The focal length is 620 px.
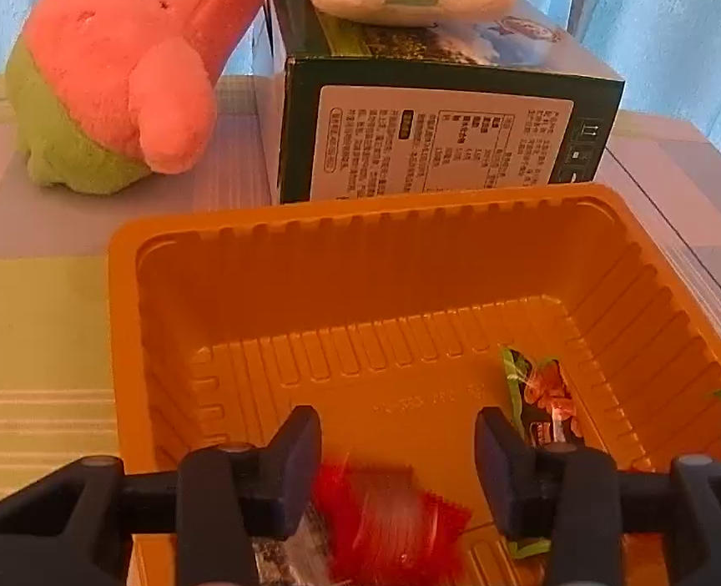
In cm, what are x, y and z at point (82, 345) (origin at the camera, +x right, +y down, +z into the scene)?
(-14.4, 2.8, 29.9)

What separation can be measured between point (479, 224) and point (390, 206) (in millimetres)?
50

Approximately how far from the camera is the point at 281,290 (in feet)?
0.98

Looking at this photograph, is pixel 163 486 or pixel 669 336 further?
pixel 669 336

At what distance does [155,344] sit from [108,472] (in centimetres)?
16.0

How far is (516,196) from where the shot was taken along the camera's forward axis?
0.31m

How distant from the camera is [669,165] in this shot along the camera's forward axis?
1.736 feet

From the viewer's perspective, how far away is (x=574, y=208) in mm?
326

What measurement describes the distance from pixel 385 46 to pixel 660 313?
7.83 inches

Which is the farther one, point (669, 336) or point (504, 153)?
point (504, 153)

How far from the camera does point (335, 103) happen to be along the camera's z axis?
0.31 metres

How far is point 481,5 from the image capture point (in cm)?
30.1

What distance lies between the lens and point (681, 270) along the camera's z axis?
412mm

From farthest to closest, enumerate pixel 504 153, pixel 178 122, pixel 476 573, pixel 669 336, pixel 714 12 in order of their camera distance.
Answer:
1. pixel 714 12
2. pixel 504 153
3. pixel 178 122
4. pixel 669 336
5. pixel 476 573

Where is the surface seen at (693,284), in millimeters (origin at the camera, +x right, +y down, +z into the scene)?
(239, -5, 403)

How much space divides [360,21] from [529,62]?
0.10 metres

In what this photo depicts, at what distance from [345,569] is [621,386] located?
0.18m

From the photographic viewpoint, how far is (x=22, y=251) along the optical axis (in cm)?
33.8

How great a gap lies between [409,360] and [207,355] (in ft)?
0.33

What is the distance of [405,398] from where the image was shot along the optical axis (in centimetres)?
30.0

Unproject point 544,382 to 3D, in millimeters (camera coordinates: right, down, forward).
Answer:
(89, 44, 292)

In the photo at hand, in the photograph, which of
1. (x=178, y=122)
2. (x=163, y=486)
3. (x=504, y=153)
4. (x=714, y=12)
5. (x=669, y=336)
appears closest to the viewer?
(x=163, y=486)
